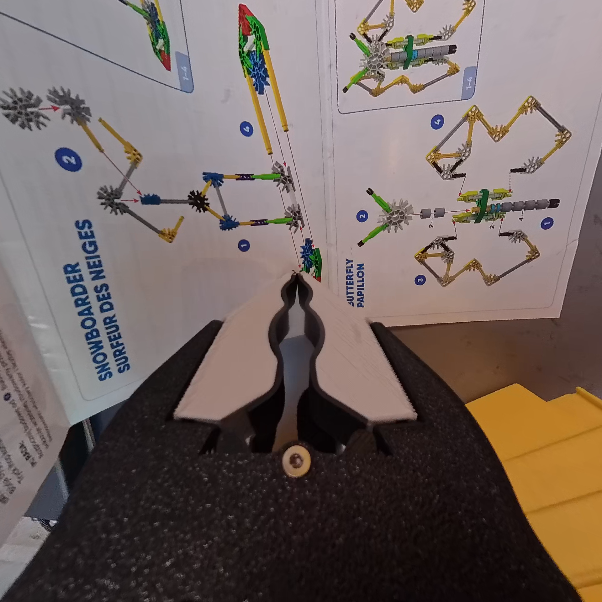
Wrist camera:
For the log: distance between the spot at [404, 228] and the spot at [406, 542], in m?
roughly 0.148 metres

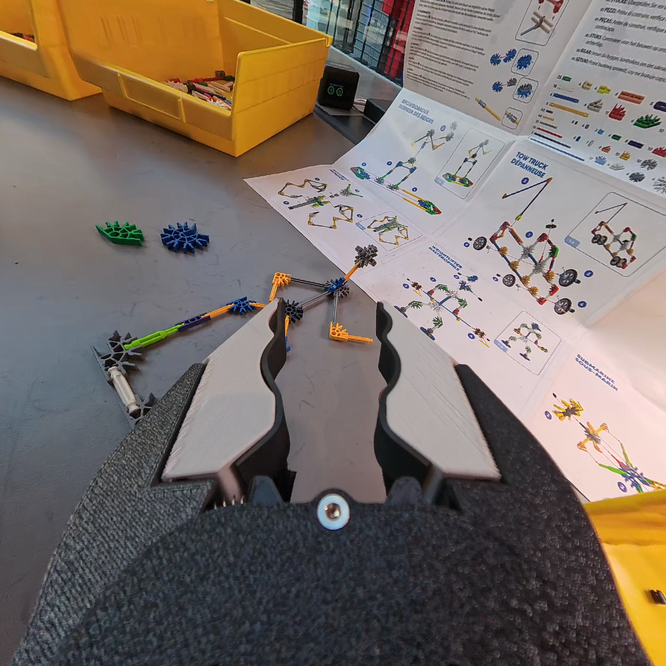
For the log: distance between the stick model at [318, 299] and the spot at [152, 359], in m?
roughly 0.129 metres

